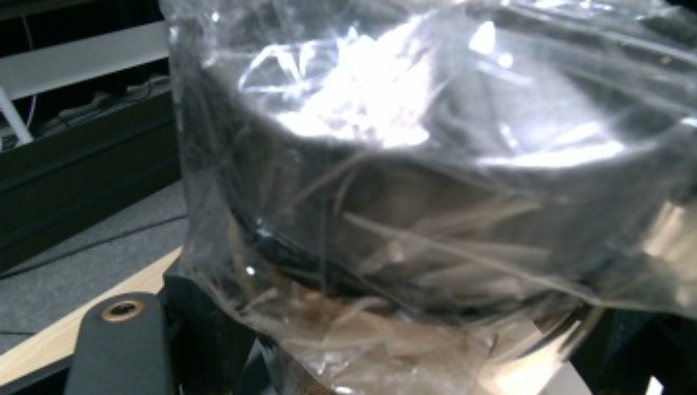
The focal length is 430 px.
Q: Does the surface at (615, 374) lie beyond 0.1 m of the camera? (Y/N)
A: N.
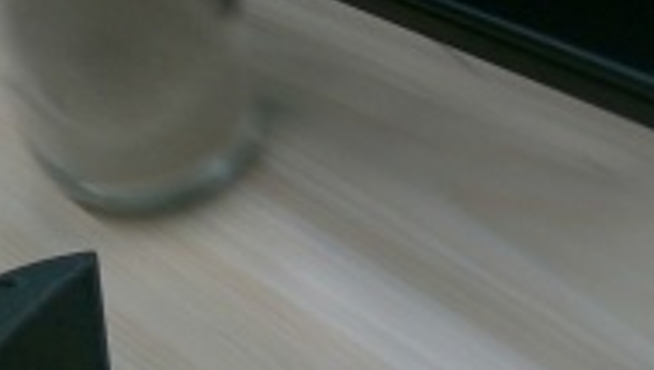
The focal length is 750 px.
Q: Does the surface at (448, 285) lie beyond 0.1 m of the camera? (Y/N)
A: Y.
